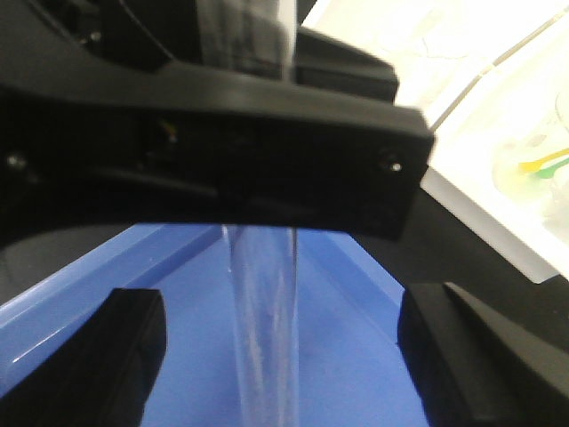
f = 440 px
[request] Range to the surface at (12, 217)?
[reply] approximately 6.7 cm
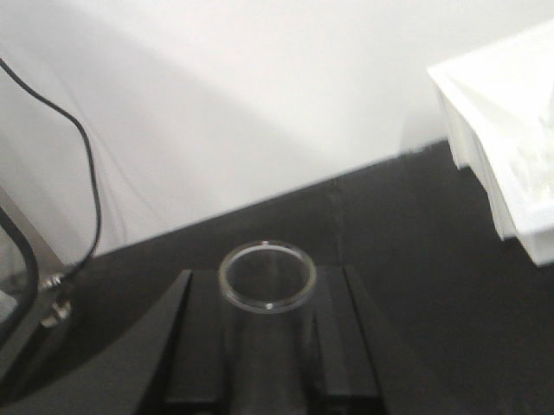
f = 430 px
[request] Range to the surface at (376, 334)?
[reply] approximately 8.6 cm
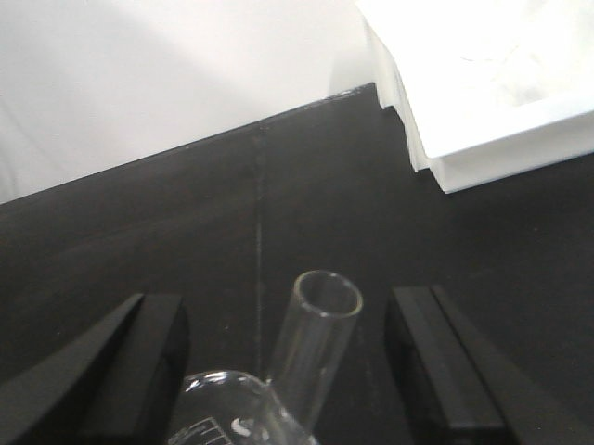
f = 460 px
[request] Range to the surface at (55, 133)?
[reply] approximately 61.6 cm
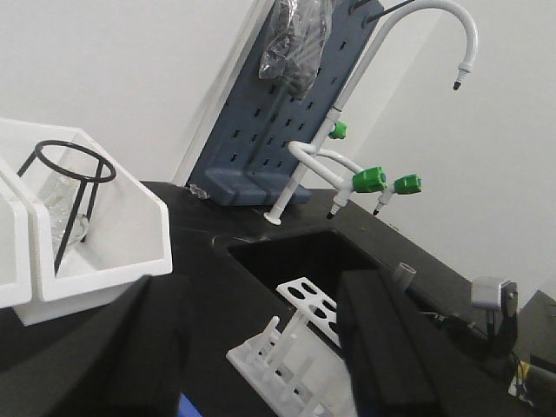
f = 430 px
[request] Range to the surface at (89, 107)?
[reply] approximately 64.8 cm
